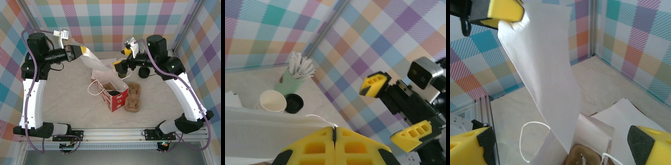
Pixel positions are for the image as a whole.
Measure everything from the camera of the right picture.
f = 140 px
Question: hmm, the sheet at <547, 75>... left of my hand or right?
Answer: left

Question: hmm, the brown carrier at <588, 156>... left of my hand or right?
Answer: right

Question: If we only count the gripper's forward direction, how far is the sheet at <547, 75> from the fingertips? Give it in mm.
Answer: 98

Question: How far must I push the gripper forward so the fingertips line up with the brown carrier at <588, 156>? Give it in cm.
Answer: 23.6

